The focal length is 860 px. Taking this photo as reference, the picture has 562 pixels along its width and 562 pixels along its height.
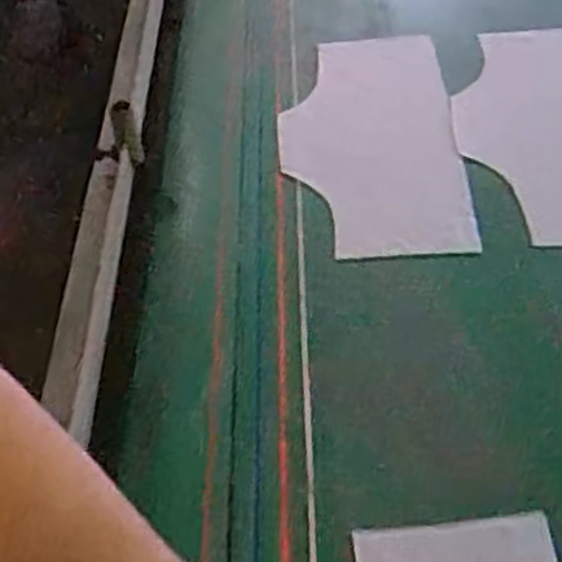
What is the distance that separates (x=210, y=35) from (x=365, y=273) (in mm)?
425

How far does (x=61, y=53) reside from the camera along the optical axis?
2149 mm

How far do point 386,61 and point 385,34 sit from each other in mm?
65

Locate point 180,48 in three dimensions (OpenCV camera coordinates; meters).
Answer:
(-0.110, -0.255, 0.939)

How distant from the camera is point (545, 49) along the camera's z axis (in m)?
0.82

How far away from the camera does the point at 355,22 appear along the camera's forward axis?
2.845 ft

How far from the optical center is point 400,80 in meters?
0.79

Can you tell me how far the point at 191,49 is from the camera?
93.8 centimetres

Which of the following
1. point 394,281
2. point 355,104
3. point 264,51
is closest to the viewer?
point 394,281

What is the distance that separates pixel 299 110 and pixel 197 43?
0.22 metres

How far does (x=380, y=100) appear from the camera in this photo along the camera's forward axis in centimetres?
77.6

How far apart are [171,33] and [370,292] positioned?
472mm

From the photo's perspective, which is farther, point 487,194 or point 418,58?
point 418,58

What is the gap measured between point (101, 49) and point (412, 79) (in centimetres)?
133.8

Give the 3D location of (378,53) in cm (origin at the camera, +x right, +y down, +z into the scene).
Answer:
(9.5, -22.0, 82.3)

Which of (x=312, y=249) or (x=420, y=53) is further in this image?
(x=420, y=53)

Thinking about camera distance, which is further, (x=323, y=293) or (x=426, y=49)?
(x=426, y=49)

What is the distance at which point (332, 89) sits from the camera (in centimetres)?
78.4

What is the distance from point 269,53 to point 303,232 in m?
0.28

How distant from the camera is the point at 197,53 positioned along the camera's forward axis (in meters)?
0.93

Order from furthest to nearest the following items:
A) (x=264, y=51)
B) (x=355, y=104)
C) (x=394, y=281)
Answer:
1. (x=264, y=51)
2. (x=355, y=104)
3. (x=394, y=281)

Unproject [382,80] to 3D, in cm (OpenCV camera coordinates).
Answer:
(9.5, -18.6, 79.1)

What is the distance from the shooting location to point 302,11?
36.56 inches
